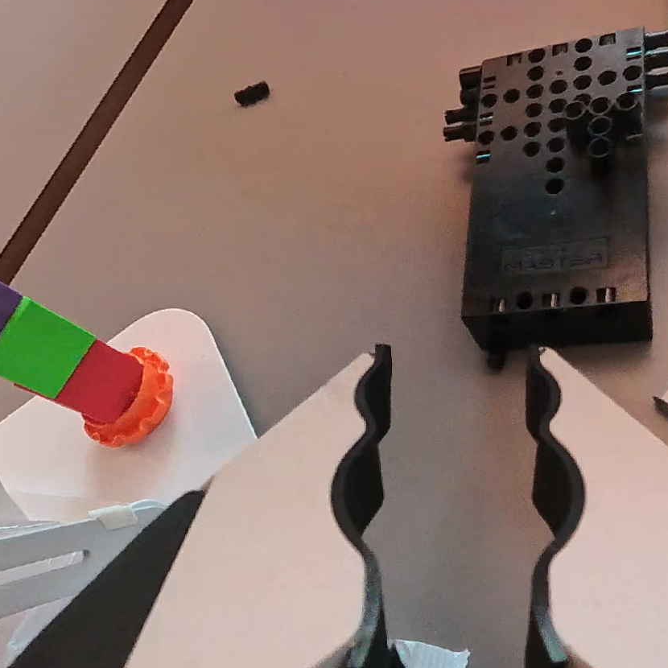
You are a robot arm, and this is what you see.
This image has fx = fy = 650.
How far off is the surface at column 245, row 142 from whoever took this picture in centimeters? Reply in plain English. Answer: Somewhere near 32.4 centimeters.
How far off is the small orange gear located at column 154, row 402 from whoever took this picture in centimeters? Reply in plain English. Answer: Somewhere near 25.8 centimeters.
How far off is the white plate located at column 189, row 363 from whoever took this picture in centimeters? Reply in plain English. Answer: Somewhere near 27.4 centimeters.
